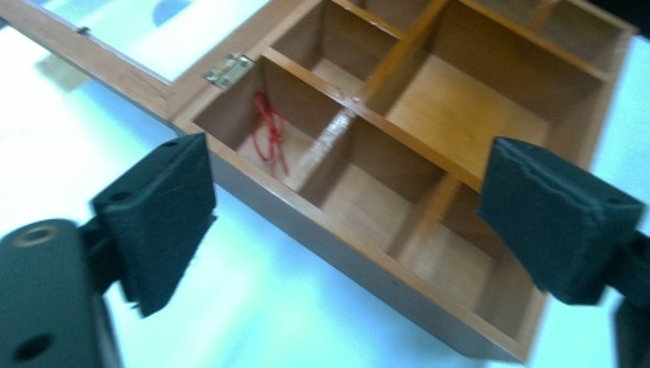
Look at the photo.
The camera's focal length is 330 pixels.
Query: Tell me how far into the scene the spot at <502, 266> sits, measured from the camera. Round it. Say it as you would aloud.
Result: Nineteen centimetres.
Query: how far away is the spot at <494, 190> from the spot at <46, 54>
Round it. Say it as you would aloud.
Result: Thirty-two centimetres.
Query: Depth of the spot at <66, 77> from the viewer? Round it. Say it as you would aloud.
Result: Twenty-four centimetres.
